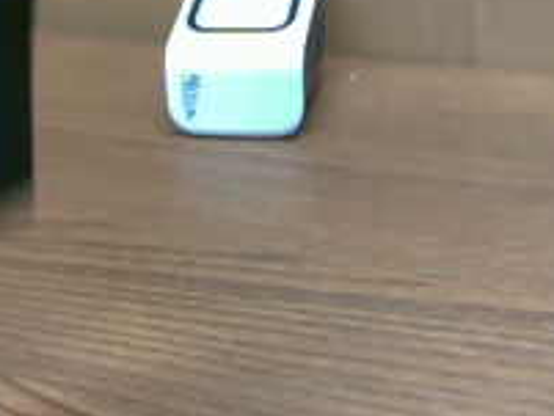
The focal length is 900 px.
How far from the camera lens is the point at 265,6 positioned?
0.566m

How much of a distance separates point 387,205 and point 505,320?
108 millimetres

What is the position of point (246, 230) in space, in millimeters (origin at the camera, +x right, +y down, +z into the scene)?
(-17, 10, 477)

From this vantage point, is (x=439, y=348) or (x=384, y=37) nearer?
(x=439, y=348)

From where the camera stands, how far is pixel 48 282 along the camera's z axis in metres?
0.452

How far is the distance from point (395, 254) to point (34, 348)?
6.97 inches

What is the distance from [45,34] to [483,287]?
19.64 inches

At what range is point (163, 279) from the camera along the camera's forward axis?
446mm

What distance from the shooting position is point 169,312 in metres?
0.422

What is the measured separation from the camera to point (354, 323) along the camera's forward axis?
1.335 feet

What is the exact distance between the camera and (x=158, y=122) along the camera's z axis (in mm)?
600

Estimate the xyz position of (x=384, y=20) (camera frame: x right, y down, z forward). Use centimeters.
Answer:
(7.8, -13.8, 65.1)

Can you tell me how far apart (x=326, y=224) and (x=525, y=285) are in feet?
0.350

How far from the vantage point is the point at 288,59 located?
53.9cm

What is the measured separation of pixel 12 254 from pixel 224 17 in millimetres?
204

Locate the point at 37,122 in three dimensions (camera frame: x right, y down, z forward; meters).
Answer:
(-0.168, -0.060, 0.616)

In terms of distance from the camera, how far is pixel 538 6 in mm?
597

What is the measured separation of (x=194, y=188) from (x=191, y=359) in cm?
14.6

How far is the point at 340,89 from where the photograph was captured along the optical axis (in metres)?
0.620
